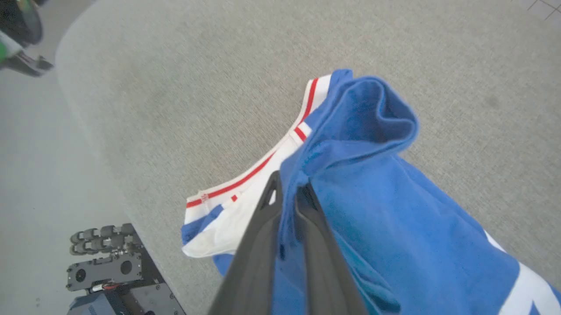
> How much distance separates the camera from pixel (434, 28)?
That's 0.217 m.
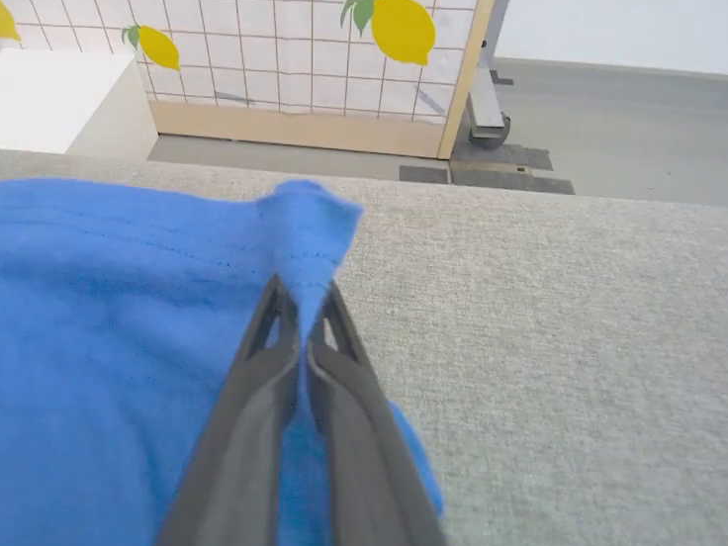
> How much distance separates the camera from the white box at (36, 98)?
That's 0.579 m.
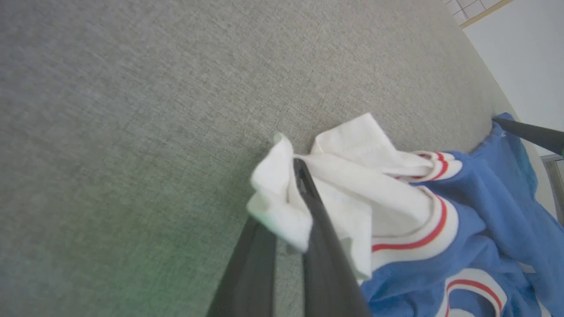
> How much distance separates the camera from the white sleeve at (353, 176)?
That's 0.101 m.
